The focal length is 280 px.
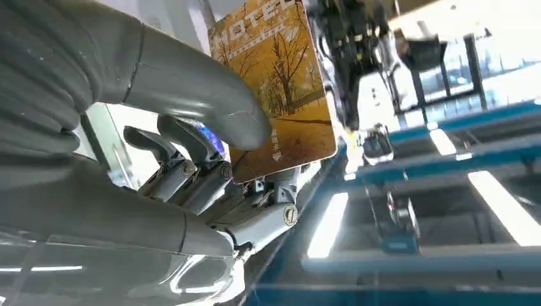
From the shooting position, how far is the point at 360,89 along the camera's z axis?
187.1 centimetres

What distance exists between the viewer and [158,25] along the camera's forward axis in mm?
1355

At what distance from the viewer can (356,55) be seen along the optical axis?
1901 millimetres

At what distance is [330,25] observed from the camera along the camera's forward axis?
187.8cm

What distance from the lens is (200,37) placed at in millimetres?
1490

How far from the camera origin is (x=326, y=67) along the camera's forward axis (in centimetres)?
196.7

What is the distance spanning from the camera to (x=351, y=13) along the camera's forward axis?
6.187 feet
